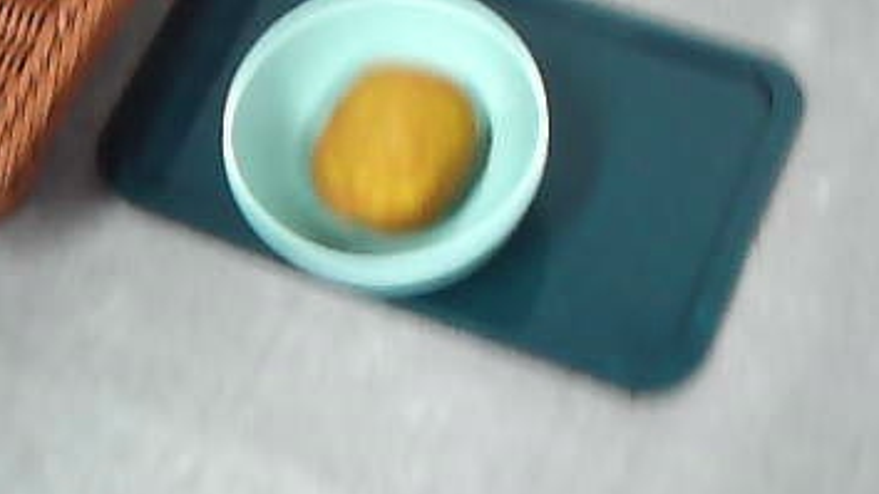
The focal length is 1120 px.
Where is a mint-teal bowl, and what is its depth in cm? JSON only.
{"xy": [294, 73], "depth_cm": 43.3}
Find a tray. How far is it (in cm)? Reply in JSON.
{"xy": [614, 276], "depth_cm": 45.0}
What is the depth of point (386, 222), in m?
0.423
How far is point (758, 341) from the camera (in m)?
0.443
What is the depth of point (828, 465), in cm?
42.7
